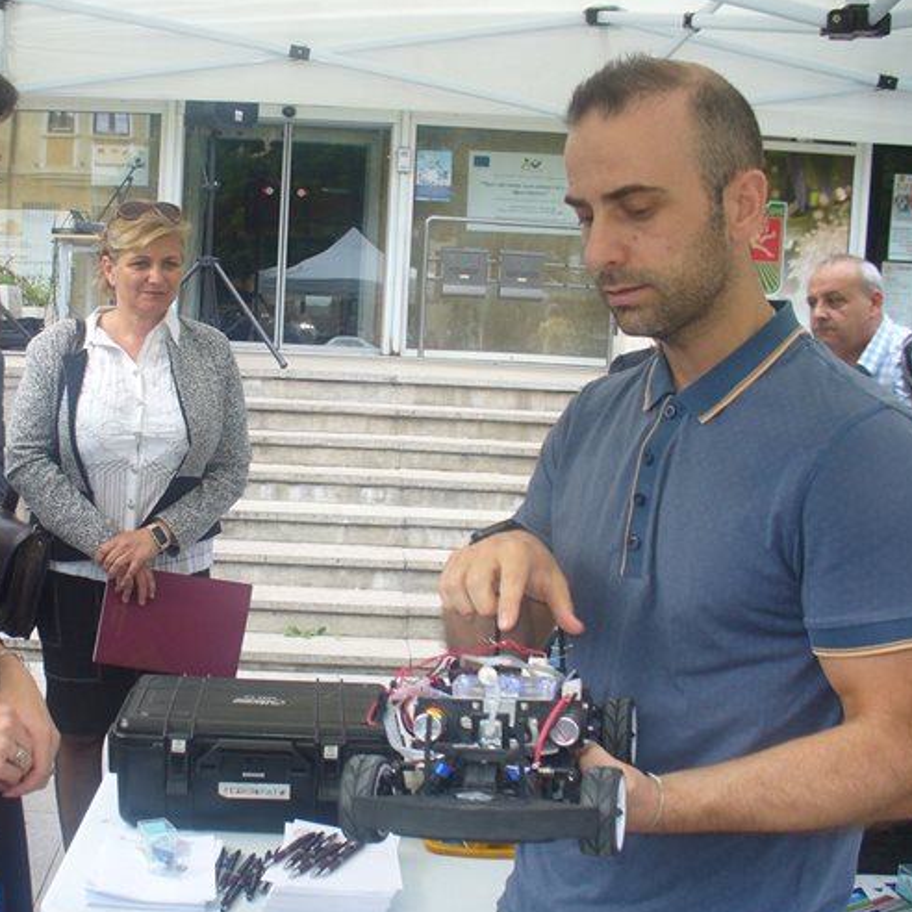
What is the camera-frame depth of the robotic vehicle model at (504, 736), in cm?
113.6
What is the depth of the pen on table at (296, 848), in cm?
211.8
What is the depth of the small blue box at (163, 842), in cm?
210.2
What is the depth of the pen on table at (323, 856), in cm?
205.5
